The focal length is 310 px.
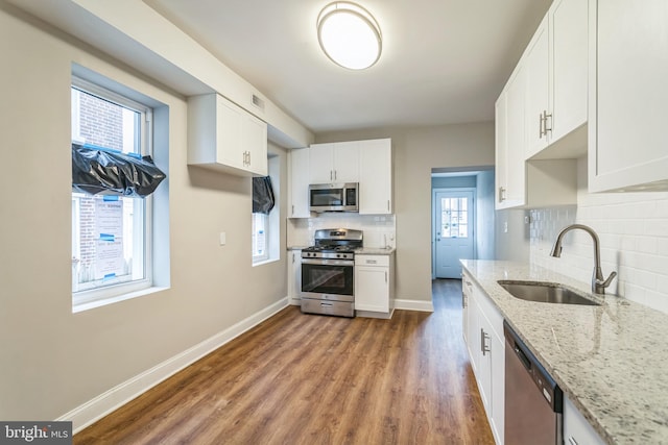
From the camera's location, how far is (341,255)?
13.2 ft

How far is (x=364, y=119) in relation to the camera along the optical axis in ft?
13.4

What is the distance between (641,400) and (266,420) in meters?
1.88

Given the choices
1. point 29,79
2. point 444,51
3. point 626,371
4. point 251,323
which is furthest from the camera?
point 251,323

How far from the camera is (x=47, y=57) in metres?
1.70

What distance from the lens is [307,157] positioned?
14.8 ft

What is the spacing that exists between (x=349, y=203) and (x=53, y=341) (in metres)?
3.20

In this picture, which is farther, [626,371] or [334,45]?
[334,45]

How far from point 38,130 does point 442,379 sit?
10.2ft

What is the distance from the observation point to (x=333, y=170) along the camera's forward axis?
438 centimetres

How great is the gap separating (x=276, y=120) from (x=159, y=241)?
187 cm

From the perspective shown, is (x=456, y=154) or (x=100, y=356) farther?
(x=456, y=154)

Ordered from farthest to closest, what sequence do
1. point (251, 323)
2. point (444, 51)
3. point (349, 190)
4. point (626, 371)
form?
point (349, 190) > point (251, 323) > point (444, 51) > point (626, 371)

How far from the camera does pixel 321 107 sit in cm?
367

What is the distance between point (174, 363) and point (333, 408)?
4.54 feet

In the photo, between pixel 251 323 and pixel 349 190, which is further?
pixel 349 190

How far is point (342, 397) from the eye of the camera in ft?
7.17

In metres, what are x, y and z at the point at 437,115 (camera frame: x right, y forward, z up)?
(1.31, 3.88, 1.36)

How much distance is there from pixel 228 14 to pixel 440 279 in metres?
6.29

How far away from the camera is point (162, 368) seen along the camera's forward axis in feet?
7.87

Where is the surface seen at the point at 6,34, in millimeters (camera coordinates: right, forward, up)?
(-1641, 1537, 942)

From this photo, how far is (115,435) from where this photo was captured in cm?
178

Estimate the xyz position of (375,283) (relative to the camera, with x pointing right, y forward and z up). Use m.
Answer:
(0.53, 3.95, -0.79)
